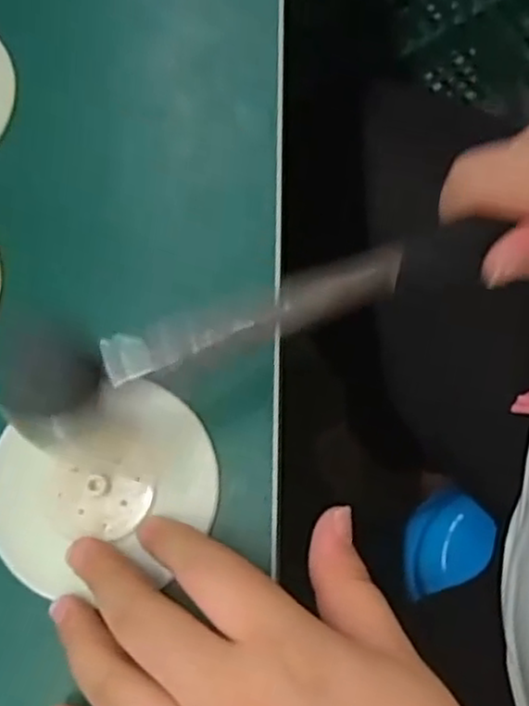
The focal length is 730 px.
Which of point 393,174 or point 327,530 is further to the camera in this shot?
point 393,174

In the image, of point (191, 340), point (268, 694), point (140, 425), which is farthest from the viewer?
point (140, 425)

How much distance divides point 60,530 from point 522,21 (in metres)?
0.679

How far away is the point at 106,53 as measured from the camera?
341 millimetres

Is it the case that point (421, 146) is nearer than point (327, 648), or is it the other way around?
point (327, 648)

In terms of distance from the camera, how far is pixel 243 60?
33.1cm

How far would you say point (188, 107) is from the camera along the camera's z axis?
1.087 ft

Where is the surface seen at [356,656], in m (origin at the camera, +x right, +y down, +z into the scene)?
(0.028, 0.092, 0.209)

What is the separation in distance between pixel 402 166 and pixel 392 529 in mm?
363

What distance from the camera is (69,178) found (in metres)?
0.323

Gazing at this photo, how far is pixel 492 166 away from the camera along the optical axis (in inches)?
10.45

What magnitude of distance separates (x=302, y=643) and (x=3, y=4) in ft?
1.005

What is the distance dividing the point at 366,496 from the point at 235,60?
50.1 centimetres

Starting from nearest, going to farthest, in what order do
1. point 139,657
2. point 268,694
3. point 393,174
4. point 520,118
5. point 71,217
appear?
point 268,694, point 139,657, point 71,217, point 393,174, point 520,118

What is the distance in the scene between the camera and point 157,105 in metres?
0.334

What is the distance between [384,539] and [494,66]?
49.8 centimetres

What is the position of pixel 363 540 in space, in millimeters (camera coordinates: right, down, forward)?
(101, 193, 724)

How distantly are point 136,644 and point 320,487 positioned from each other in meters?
0.527

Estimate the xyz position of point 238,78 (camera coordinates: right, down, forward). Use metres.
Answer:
(-0.011, -0.115, 0.329)

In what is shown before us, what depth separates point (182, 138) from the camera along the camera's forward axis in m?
0.327

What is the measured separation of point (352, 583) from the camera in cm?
24.0

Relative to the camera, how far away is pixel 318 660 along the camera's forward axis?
0.666 feet

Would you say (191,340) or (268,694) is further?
(191,340)
